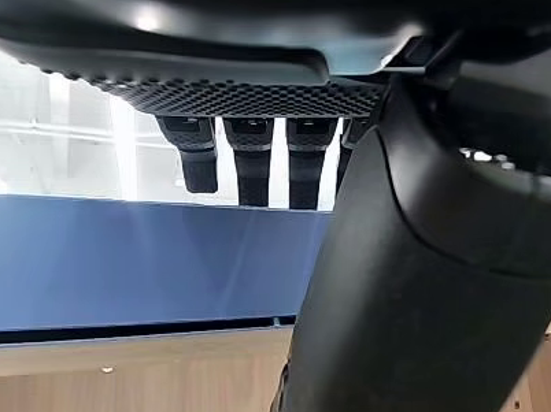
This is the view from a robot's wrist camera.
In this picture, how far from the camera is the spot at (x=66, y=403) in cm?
roughly 39.5 centimetres
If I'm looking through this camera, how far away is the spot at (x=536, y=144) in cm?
roughly 5.9 centimetres
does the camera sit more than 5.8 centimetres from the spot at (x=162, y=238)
yes
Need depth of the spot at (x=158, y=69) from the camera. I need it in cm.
roughly 6.7 centimetres
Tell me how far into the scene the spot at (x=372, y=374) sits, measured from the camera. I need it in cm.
roughly 7.0 centimetres
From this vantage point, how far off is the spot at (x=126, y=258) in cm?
roughly 12.3 centimetres
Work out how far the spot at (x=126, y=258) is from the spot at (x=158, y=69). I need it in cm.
roughly 7.1 centimetres
